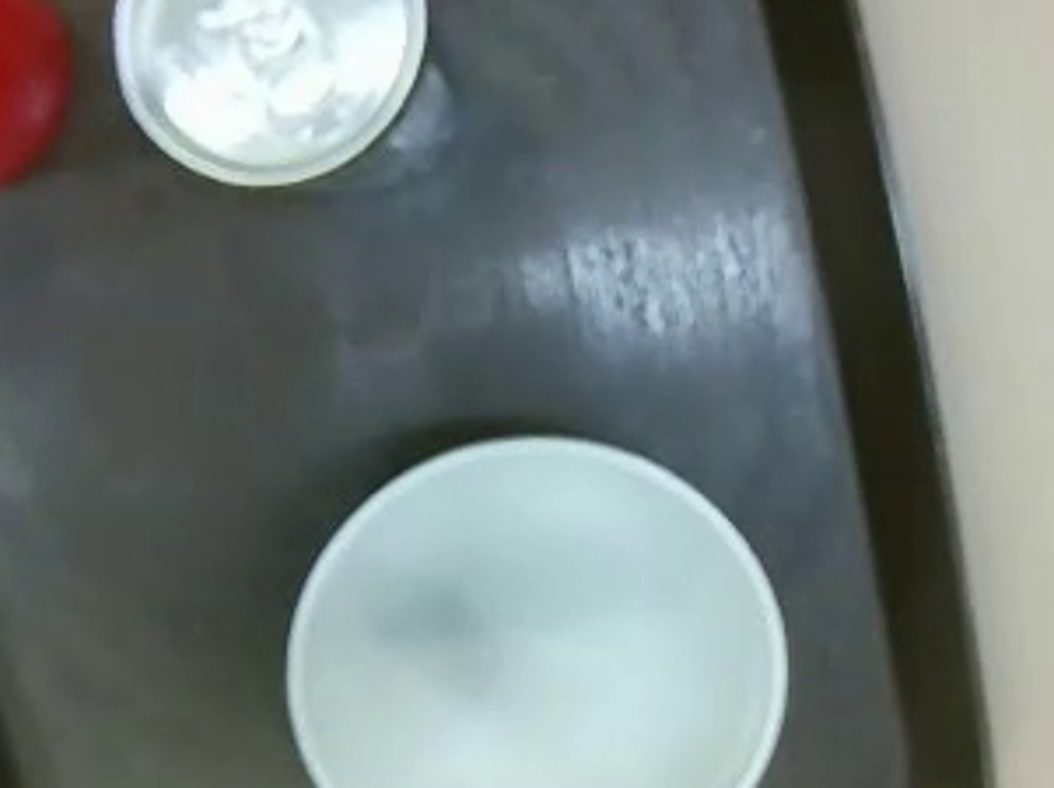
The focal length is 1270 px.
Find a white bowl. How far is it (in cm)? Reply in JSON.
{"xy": [537, 670], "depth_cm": 34.6}
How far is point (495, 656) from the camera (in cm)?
34.5
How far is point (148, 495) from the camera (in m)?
0.327
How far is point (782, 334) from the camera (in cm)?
34.5
